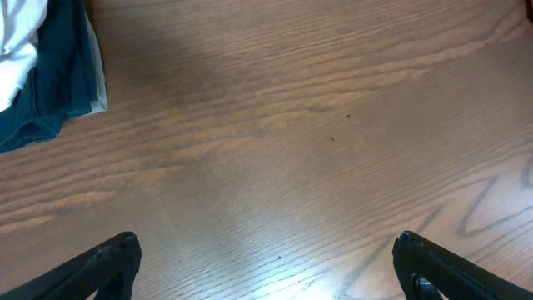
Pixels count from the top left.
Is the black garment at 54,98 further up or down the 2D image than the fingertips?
The black garment at 54,98 is further up in the 2D image.
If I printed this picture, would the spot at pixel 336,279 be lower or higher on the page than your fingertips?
The spot at pixel 336,279 is lower in the picture.
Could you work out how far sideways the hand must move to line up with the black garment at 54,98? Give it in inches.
Taken left-right from the claw, the black garment at 54,98 is located 7.4 inches left.
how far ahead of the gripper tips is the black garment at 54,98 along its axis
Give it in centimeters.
The approach depth from the fingertips to the black garment at 54,98 is about 15.9 centimeters.
